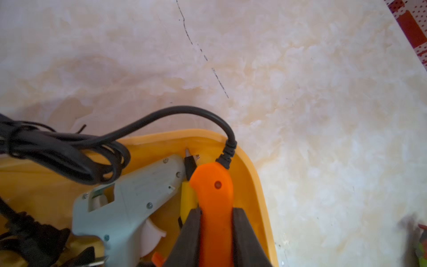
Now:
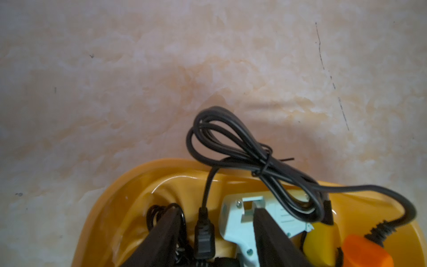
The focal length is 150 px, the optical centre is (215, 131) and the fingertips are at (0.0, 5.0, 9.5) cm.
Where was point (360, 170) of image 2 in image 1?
[247, 134]
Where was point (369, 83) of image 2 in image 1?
[244, 46]
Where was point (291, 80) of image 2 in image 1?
[156, 63]
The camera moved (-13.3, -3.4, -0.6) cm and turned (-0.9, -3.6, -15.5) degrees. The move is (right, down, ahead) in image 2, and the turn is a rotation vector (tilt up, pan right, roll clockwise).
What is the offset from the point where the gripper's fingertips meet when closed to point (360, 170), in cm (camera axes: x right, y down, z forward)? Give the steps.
Match in image 1: (247, 134)
Lens distortion: small
Without the rotation = (247, 134) rotated by (0.9, 3.6, 15.5) degrees = (255, 142)
Shift in x = 255 − 360 = -105 px
Pixels from centre = 255 − 215 = 40 px
Depth = (focal length × move right − pixels from centre × move ahead) ÷ shift = (150 × (-13.3) − 40 × (-0.6)) ÷ (-105) = (-1995 − (-24)) ÷ (-105) = -1971 ÷ (-105) = 18.8 cm
Right of the camera ≈ 18.2 cm
Down from the camera ≈ 4.6 cm
From the fingertips = (right, down, depth) − fingertips = (18.2, 4.6, 18.8) − (0.0, 5.0, 9.5) = (18.2, -0.4, 9.3) cm
Would the fingertips close on that exact spot? no
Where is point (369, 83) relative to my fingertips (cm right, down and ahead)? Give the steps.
Match in image 1: (244, 46)
Lens distortion: small
Without the rotation = (244, 46) rotated by (0.9, 3.6, 15.5) degrees = (277, 54)
Shift in x = 277 − 369 = -92 px
Pixels from centre = 277 − 215 = 62 px
Depth = (focal length × move right − pixels from centre × move ahead) ÷ shift = (150 × (-13.3) − 62 × (-0.6)) ÷ (-92) = (-1995 − (-37.2)) ÷ (-92) = -1957.8 ÷ (-92) = 21.3 cm
Right of the camera ≈ 22.0 cm
Down from the camera ≈ -6.4 cm
From the fingertips = (right, down, depth) − fingertips = (22.0, -6.4, 21.3) − (0.0, 5.0, 9.5) = (22.0, -11.4, 11.8) cm
Would the fingertips close on that exact spot? no
